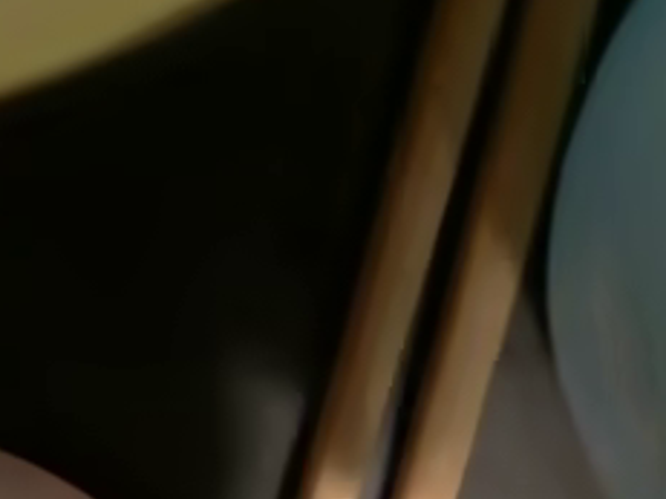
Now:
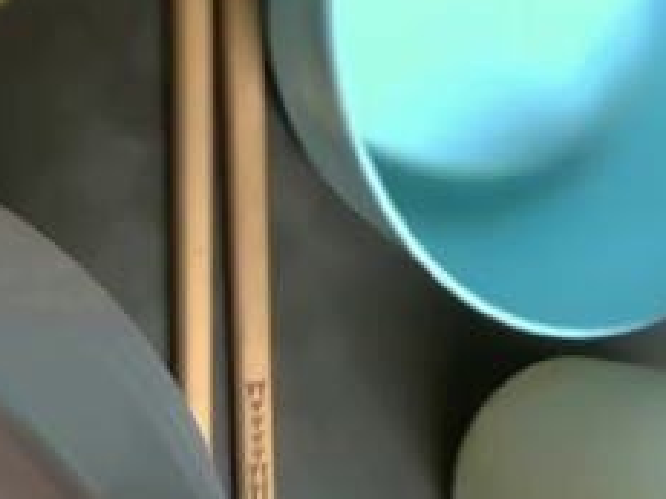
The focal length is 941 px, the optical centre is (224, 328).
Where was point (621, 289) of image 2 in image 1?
out of view
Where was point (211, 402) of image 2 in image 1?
out of view
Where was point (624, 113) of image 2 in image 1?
out of view
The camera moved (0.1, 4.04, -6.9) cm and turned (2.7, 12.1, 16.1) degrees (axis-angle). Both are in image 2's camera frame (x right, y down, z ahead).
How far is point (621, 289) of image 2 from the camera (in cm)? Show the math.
In image 1: out of view, so can't triangulate
Depth ~ 18.5 cm
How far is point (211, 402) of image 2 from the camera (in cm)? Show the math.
In image 1: out of view, so can't triangulate
Depth ~ 19.8 cm
